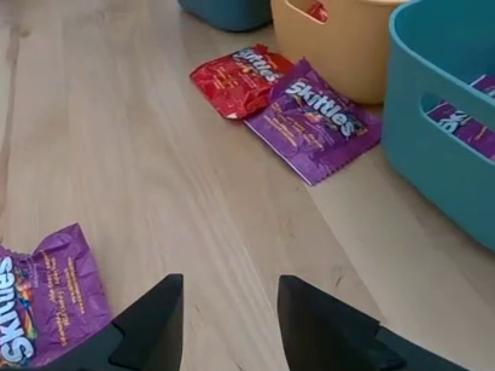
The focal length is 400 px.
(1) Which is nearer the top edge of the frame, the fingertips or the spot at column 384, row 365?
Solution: the fingertips
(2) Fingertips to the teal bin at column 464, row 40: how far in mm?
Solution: 232 mm
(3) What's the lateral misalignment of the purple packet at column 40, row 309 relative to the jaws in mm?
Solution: 87 mm left
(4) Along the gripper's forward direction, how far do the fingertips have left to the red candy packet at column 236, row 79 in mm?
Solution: 224 mm
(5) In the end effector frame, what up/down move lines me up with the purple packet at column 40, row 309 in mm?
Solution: 53 mm down
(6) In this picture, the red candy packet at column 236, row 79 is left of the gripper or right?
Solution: right
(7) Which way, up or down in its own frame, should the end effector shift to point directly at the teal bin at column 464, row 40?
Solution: up
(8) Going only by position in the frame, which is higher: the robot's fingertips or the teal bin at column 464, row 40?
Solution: the teal bin at column 464, row 40
